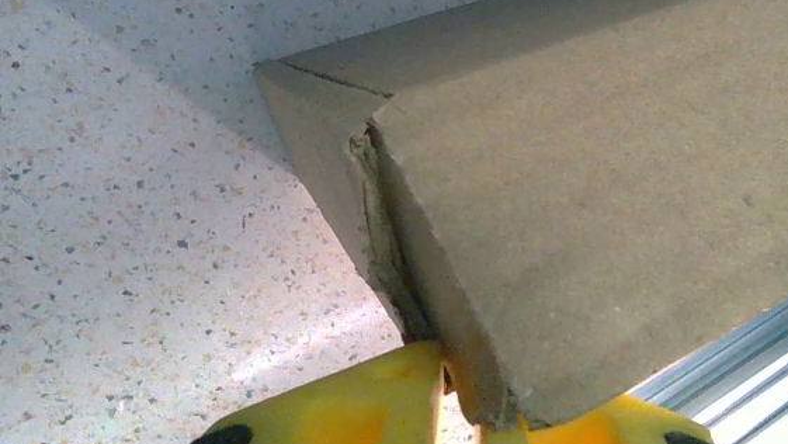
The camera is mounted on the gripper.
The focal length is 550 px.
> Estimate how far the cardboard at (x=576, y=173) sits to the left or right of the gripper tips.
Relative to the jaws, the side-to-side position of the cardboard at (x=576, y=173) is 17 millimetres right.
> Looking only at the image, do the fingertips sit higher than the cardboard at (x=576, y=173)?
No.
